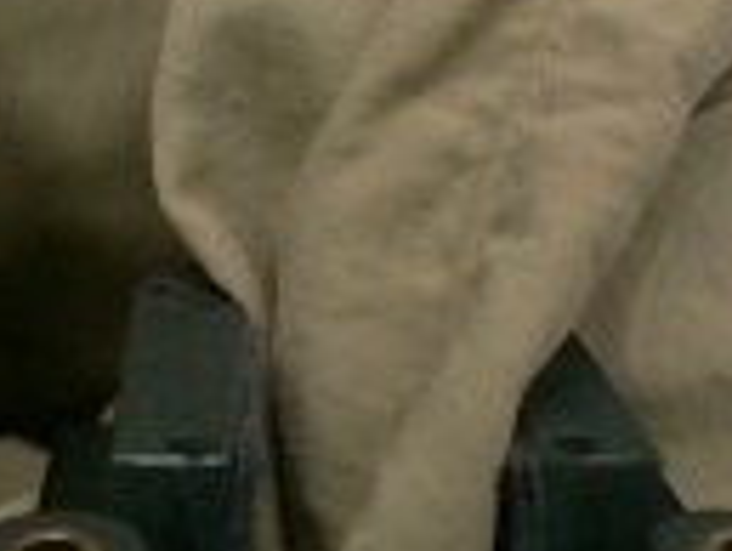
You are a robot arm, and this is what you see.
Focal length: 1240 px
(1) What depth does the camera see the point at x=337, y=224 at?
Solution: 0.087 metres
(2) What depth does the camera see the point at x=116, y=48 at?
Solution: 0.157 metres
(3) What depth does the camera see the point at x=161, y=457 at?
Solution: 0.075 metres
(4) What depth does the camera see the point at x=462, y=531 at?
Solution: 0.081 metres
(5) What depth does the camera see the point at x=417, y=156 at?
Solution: 0.087 metres
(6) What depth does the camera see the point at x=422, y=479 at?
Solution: 0.081 metres
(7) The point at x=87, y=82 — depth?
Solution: 0.158 metres
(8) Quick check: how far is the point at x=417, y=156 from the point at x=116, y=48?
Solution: 0.082 metres
